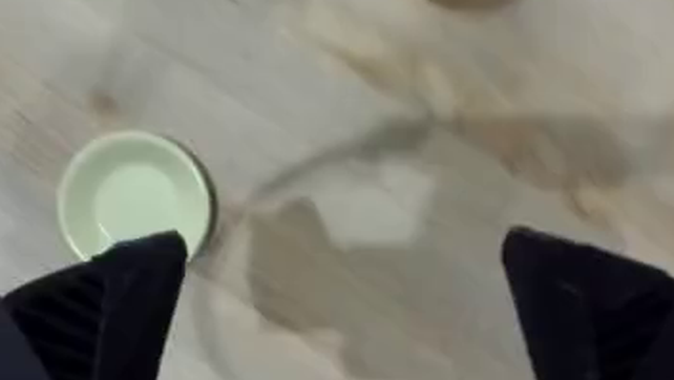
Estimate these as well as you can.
**Question:** What is the distance between the camera and the pale yellow plate @ (134,195)? Roughly is fine.
**Answer:** Around 37 cm

**Question:** Tell me the distance from the camera to the surface at (172,197). Roughly is fine.
**Answer:** Around 37 cm

**Question:** what is distance of the surface at (216,291) to the camera
Roughly is fine.
**Answer:** Around 38 cm

**Question:** Guess how far the surface at (487,155) is from the lens. Roughly is fine.
**Answer:** Around 36 cm

**Question:** Kindly provide the distance between the surface at (447,333) and the pale yellow plate @ (134,195). Roughly is fine.
**Answer:** Around 18 cm

**Question:** i need the depth for the surface at (569,193)
Roughly is fine.
**Answer:** Around 36 cm

**Question:** Can you tell if the surface at (585,75) is more than 60 cm away from the camera?
**Answer:** Nope

**Question:** the depth at the surface at (417,321)? Roughly is fine.
**Answer:** Around 37 cm

